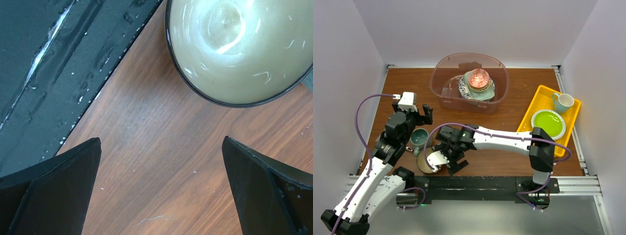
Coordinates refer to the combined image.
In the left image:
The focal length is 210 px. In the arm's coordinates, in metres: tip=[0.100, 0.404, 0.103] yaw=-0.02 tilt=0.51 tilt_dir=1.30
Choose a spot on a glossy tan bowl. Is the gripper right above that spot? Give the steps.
Glossy tan bowl: pixel (245, 42)
Where the gripper would land: (150, 100)
Gap right in the image ~ 0.094 m
Gap up in the image ~ 0.062 m
Image right, in the arm's axes = (cos(yaw), sin(yaw)) = (cos(-0.02), sin(-0.02)) = (1.000, -0.020)
Image up, in the arm's axes = (-sin(yaw), cos(yaw)) = (0.020, 1.000)
Move = gap right * image right + gap up * image up = 0.094 * (1.000, -0.020) + 0.062 * (0.020, 1.000) = (0.095, 0.060) m
Goal = tip + move = (0.100, 0.404) + (0.095, 0.060) = (0.195, 0.464) m
Distance to move = sqrt(0.095**2 + 0.060**2) = 0.112 m
Lined up (within 0.02 m)? 0.112 >= 0.02, so no
